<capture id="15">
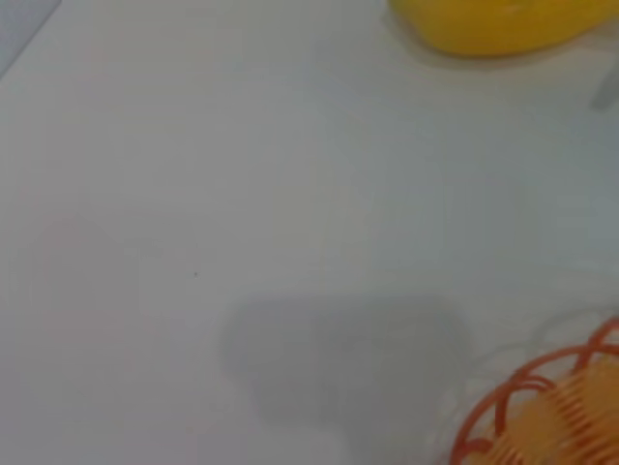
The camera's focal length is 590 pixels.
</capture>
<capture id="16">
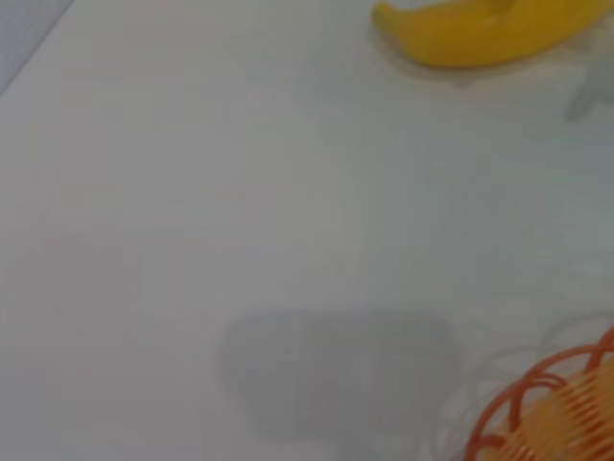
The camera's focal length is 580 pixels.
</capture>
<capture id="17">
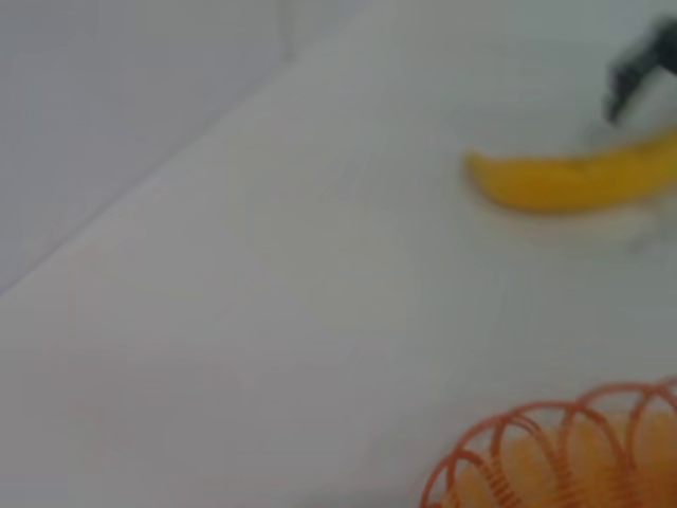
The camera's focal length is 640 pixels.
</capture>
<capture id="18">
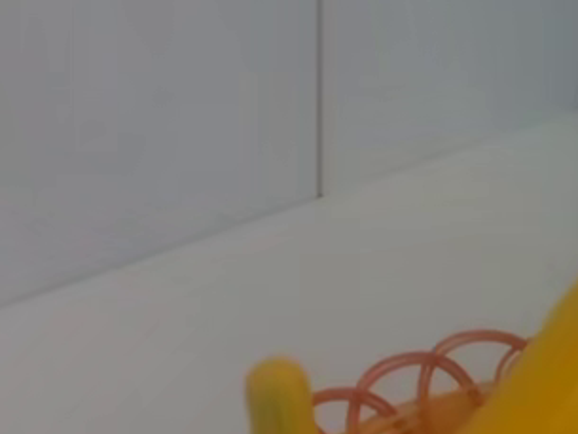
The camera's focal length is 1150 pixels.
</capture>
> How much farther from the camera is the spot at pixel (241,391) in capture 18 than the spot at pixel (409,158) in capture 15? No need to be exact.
14 centimetres.
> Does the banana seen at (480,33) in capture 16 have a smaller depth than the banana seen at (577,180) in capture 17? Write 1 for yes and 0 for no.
1
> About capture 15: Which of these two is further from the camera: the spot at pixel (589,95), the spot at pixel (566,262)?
The spot at pixel (589,95).
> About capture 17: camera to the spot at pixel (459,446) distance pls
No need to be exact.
32 centimetres.
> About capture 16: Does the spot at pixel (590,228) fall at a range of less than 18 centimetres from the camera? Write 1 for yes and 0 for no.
0
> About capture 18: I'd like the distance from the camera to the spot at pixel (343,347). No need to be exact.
50 centimetres.
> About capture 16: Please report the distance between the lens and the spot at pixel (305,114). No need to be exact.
36 centimetres.
